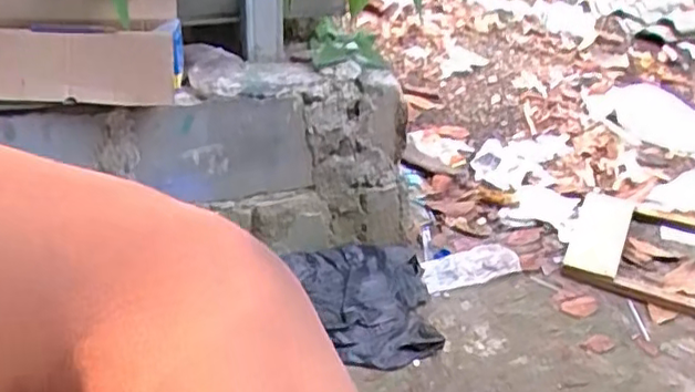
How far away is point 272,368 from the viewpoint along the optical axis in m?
0.164

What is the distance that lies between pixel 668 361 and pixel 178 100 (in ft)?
3.262

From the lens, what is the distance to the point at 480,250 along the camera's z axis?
150.3 cm

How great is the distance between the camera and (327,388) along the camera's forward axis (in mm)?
165

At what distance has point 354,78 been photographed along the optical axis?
4.619ft

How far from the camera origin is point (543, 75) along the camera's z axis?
7.896 feet

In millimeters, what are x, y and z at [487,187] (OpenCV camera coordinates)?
(356, -21, 1751)

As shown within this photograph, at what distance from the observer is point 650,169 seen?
1.877 metres

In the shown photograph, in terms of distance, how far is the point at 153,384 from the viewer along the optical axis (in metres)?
0.154

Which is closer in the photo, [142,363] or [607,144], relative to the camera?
[142,363]

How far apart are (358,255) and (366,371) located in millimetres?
330

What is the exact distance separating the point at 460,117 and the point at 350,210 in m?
0.758

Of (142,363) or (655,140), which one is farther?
(655,140)

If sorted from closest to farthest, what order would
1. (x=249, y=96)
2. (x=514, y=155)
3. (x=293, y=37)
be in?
(x=249, y=96)
(x=293, y=37)
(x=514, y=155)

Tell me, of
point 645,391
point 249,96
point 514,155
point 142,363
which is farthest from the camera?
point 514,155

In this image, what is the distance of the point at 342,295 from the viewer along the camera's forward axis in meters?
1.334

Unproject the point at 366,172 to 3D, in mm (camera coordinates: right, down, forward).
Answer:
(40, -49, 1428)

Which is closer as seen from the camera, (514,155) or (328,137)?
(328,137)

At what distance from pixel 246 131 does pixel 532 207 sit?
753 millimetres

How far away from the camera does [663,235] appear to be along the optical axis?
62.78 inches

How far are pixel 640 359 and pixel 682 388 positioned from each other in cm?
8.1

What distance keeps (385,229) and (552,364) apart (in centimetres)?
44.0

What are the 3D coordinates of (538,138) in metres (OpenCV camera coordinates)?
(0.554, -0.165, 1.999)
